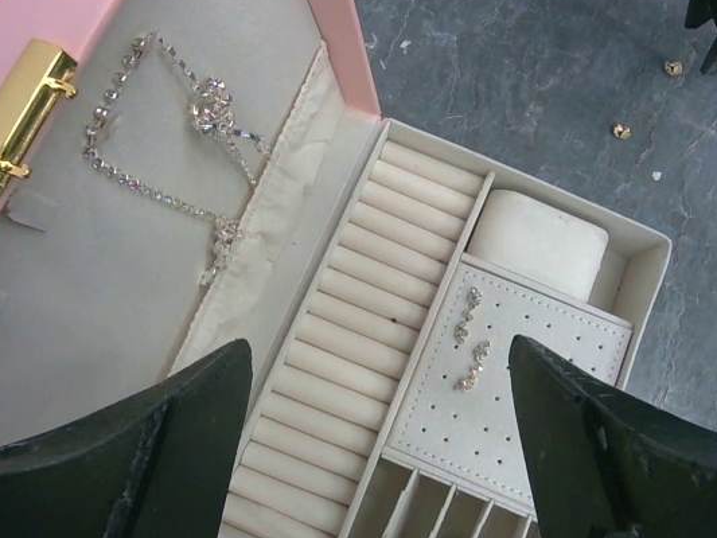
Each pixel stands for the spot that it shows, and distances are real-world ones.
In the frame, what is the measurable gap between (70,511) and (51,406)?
11.2 cm

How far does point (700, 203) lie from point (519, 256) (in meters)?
0.184

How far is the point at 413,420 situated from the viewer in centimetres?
25.8

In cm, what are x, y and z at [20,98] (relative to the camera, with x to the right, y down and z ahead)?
(-6.4, -3.2, 10.3)

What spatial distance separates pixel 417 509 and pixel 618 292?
0.167m

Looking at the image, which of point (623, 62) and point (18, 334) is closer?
point (18, 334)

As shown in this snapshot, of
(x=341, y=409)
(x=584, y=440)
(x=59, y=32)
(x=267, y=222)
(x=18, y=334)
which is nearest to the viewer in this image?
(x=584, y=440)

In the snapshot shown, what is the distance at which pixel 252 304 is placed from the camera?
0.811ft

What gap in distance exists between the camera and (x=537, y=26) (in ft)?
1.275

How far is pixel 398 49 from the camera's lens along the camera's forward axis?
0.383 meters

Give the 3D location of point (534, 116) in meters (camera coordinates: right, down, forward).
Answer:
(0.126, -0.109, 0.374)

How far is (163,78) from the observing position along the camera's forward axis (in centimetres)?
15.7

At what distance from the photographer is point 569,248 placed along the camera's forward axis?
27.6 cm

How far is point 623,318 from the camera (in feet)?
0.933

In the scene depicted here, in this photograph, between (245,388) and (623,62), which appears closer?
(245,388)

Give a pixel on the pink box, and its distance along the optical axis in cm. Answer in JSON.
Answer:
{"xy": [338, 28], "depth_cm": 22.7}

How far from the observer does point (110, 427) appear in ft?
0.284

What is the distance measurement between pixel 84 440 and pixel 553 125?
0.367 metres
